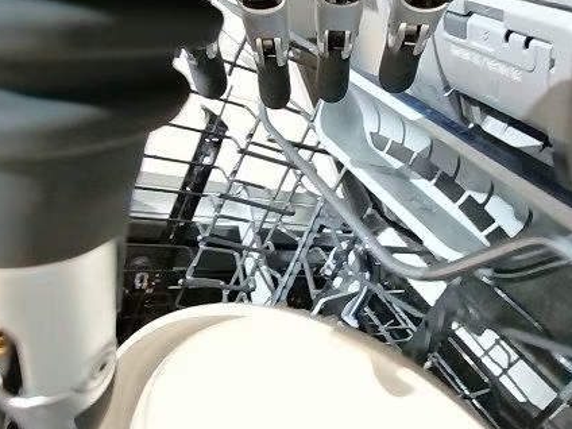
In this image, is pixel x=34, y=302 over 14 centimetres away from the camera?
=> No.
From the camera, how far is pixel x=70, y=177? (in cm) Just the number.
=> 6.0
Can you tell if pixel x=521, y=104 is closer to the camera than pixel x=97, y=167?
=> No.
